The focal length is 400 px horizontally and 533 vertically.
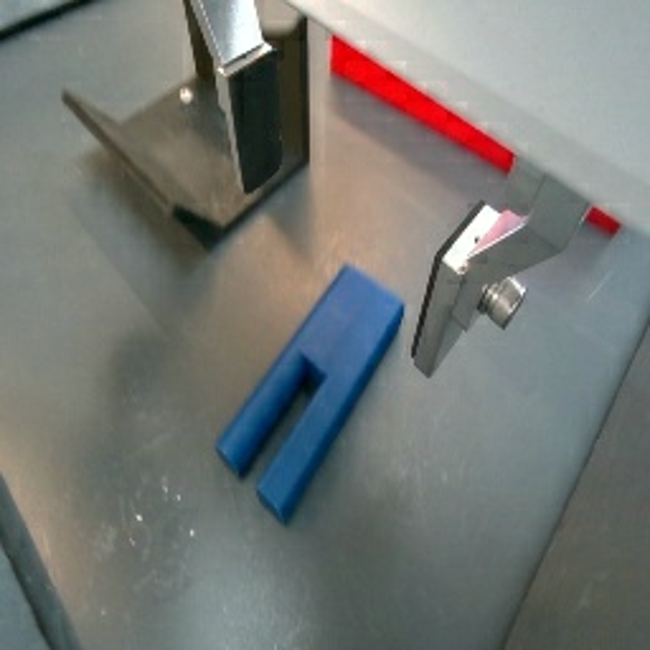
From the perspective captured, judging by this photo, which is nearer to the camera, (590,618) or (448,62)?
(448,62)

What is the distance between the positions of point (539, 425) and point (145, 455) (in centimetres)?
18.7

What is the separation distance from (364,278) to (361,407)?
0.170 feet

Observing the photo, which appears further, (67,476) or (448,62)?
(67,476)

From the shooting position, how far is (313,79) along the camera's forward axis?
12.81 inches

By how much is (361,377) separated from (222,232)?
0.385 feet

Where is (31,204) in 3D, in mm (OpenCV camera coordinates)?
(-188, -60, 258)

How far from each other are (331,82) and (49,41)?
0.841 feet

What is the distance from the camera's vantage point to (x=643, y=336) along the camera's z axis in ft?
0.675

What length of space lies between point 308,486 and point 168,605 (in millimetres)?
66

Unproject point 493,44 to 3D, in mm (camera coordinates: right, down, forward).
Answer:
(28, -34, 63)

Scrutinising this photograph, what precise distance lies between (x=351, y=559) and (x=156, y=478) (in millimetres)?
90

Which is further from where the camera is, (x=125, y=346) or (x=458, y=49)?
(x=125, y=346)

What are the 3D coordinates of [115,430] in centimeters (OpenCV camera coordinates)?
(-9.6, 3.8, 18.8)

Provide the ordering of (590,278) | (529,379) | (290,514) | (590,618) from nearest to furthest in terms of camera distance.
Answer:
(590,618), (290,514), (529,379), (590,278)

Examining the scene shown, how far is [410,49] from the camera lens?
7.4 centimetres

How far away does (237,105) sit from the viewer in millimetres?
152

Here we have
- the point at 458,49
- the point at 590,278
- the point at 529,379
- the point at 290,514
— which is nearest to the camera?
the point at 458,49

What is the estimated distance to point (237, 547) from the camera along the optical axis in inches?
6.49

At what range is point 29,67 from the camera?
0.333 metres

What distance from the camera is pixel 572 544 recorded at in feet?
0.501

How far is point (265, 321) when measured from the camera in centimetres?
21.7

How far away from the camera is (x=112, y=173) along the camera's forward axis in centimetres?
27.2
